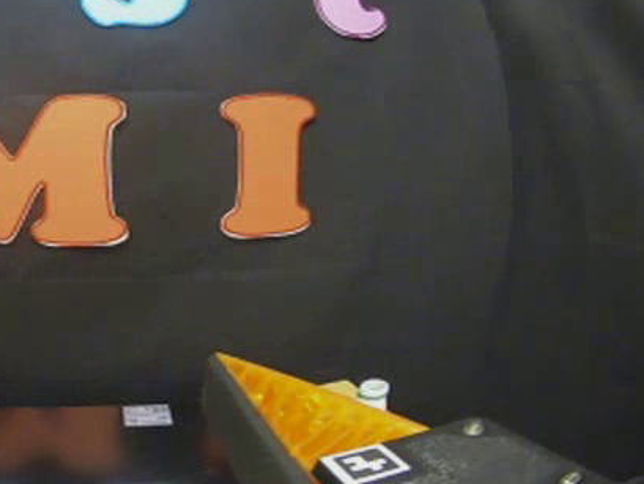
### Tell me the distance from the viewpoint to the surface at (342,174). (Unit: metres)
Approximately 1.077 meters

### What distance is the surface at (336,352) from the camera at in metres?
Approximately 1.147 meters

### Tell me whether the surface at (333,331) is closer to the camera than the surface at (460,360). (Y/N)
Y

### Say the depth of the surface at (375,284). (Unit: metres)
Approximately 1.161 meters

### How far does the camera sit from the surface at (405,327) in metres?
Approximately 1.223 meters

